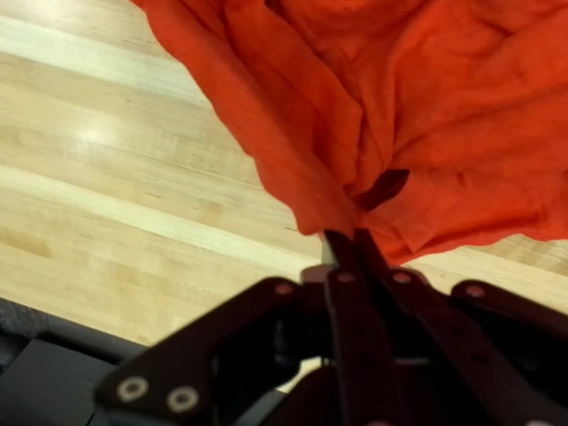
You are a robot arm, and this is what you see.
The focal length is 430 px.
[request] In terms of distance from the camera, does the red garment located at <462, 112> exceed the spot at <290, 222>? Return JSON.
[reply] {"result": false}
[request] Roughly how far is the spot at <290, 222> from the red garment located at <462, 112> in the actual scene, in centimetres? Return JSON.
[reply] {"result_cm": 16.4}
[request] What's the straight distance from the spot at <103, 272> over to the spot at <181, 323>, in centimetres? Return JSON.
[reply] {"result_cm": 9.5}
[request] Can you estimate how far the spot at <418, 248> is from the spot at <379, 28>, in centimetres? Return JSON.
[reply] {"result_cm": 15.0}
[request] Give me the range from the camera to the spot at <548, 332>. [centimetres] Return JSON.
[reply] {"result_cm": 10.4}
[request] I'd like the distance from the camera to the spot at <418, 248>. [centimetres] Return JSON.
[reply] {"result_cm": 30.6}
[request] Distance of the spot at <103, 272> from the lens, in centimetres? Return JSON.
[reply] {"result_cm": 43.1}
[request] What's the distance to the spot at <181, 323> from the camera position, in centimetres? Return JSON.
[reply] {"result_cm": 44.9}
